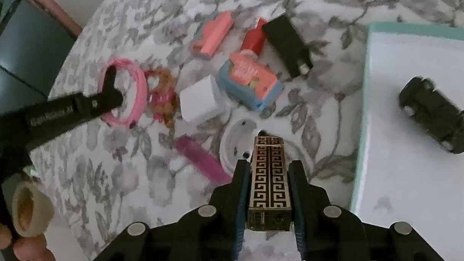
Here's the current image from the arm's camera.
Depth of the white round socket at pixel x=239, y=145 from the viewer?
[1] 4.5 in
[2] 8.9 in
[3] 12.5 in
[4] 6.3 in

2

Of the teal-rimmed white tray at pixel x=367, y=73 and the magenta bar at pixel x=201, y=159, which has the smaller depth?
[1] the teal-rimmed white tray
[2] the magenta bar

1

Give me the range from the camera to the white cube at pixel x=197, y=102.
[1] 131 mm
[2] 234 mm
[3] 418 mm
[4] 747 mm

2

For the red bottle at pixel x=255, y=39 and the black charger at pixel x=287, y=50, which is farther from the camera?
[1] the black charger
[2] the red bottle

2

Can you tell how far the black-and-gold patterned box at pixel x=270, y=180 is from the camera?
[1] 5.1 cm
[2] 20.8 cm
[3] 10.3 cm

3

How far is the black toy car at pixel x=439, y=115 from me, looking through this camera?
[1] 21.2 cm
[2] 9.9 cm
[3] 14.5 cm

3

